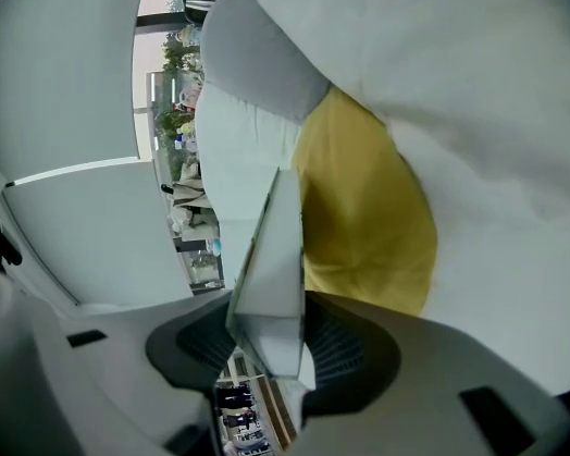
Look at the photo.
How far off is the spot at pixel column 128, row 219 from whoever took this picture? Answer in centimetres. About 96.9 centimetres.
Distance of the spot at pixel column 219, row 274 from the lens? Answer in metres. I'd say 1.808 metres.
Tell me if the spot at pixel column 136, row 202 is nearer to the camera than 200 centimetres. Yes.
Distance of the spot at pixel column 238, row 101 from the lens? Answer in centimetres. I'd say 31.7 centimetres.
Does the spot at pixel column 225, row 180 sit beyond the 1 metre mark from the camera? No.
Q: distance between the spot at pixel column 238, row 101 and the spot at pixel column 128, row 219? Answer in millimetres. My estimate is 1300 millimetres.
